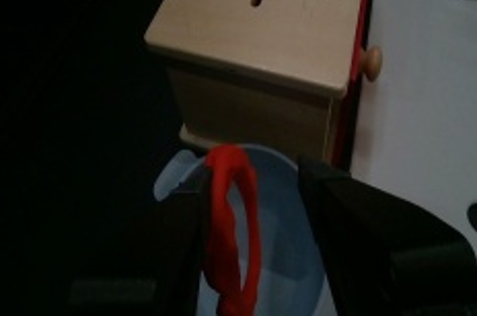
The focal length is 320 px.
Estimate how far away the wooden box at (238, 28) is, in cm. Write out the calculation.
Actual size ≈ 14.3 cm
Endpoints: (155, 17), (354, 45)
Apparent size = √((354 - 155)² + (45 - 17)²) = 201 px
Distance = focal length × actual size / apparent size = 320 × 14.3 / 201 = 22.8 cm
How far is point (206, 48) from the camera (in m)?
0.220
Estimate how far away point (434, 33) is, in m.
0.339
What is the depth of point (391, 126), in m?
0.295
